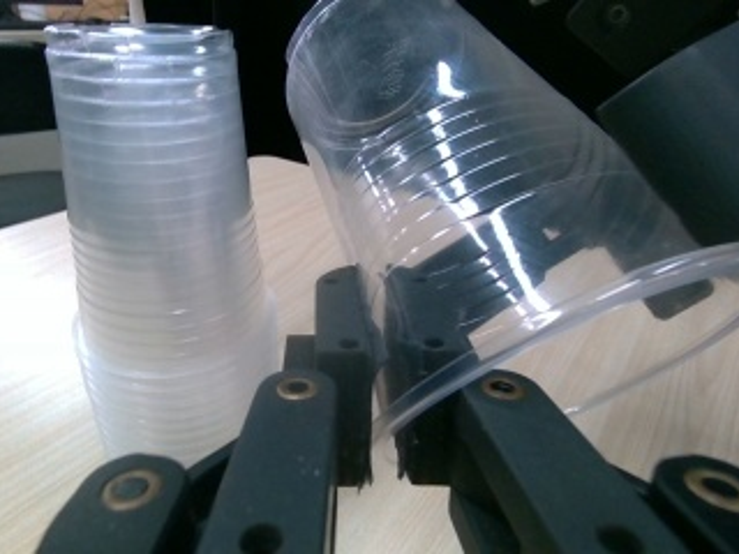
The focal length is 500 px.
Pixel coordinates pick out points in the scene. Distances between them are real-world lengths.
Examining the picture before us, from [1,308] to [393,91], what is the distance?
1.113 ft

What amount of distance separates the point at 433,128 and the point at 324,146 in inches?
1.62

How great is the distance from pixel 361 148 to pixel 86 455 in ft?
0.675

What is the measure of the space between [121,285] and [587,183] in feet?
0.396

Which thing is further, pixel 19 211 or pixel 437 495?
pixel 19 211

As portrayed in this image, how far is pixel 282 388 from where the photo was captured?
70 millimetres

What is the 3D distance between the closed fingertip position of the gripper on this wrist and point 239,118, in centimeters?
7.5

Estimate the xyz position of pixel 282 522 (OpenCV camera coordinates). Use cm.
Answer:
(-0.8, 2.4, 4.8)

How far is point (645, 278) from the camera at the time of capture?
3.05 inches

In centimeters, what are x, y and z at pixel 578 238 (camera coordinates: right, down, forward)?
(3.4, -0.6, 8.6)

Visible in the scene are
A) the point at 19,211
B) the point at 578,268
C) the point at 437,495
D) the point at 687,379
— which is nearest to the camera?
the point at 578,268

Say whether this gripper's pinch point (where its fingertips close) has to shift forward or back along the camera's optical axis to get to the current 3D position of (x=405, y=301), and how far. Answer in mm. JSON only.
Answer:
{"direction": "back", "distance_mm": 25}

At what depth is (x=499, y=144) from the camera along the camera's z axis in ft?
0.319

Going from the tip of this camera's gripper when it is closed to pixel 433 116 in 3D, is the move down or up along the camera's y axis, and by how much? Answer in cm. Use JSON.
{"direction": "up", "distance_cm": 4.1}

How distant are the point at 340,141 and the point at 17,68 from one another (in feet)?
3.455

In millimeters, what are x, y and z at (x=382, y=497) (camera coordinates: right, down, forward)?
(5, 98, 224)

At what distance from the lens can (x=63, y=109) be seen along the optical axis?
12.2 centimetres

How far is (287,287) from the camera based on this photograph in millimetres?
374

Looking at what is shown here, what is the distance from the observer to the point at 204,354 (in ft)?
0.505

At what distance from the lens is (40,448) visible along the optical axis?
8.92 inches

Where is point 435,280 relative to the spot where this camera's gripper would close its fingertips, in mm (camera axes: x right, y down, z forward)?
(13, -7, -22)

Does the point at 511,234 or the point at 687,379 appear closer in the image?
the point at 511,234

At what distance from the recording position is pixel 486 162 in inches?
3.79

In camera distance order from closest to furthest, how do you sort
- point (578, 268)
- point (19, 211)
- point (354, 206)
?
point (578, 268) < point (354, 206) < point (19, 211)

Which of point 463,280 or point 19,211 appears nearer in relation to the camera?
point 463,280

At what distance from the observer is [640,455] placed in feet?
0.850

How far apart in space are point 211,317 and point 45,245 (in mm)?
346
